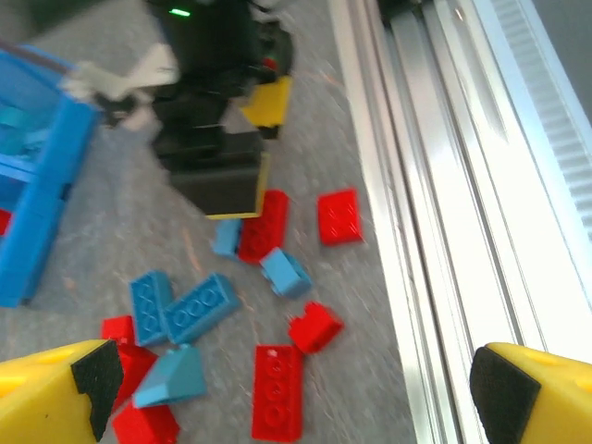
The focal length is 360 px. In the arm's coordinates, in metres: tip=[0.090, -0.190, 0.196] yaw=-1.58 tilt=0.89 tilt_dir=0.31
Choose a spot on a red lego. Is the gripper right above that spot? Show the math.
Red lego: at (278, 363)
Going straight down, the gripper lands at: (397, 362)
Gap right in the picture ≈ -0.083 m
Gap up in the picture ≈ 0.000 m
Picture right, in the arm's axes = (cos(yaw), sin(yaw)) = (cos(-1.58), sin(-1.58)) = (-0.009, -1.000)
Picture up, in the arm's axes = (-sin(yaw), cos(yaw)) = (1.000, -0.009)
Move = gap right * picture right + gap up * picture up = -0.083 * (-0.009, -1.000) + 0.000 * (1.000, -0.009) = (0.001, 0.083) m
Goal = tip + move = (0.090, -0.190) + (0.001, 0.083) = (0.091, -0.107) m
Distance to move = sqrt(0.001^2 + 0.083^2) = 0.083 m
Lined up (within 0.02 m)? 0.083 >= 0.02, so no
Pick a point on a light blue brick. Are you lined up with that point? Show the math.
Light blue brick: at (213, 300)
Going straight down, the gripper lands at: (397, 362)
Gap right in the picture ≈ -0.144 m
Gap up in the picture ≈ 0.051 m
Picture right, in the arm's axes = (cos(yaw), sin(yaw)) = (cos(-1.58), sin(-1.58)) = (-0.009, -1.000)
Picture up, in the arm's axes = (-sin(yaw), cos(yaw)) = (1.000, -0.009)
Move = gap right * picture right + gap up * picture up = -0.144 * (-0.009, -1.000) + 0.051 * (1.000, -0.009) = (0.052, 0.144) m
Goal = tip + move = (0.090, -0.190) + (0.052, 0.144) = (0.142, -0.046) m
Distance to move = sqrt(0.052^2 + 0.144^2) = 0.153 m
Lined up (within 0.02 m)? 0.153 >= 0.02, so no
